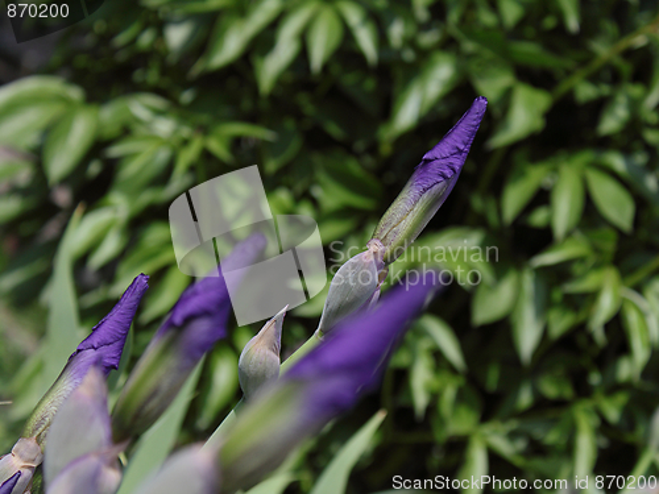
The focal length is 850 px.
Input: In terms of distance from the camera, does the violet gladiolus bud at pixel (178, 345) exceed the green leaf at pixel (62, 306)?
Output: No.
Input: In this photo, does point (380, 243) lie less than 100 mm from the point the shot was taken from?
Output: No.
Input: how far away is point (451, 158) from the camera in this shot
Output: 34 cm.
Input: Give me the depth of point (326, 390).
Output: 25 cm.
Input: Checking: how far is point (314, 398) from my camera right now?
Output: 25 cm.
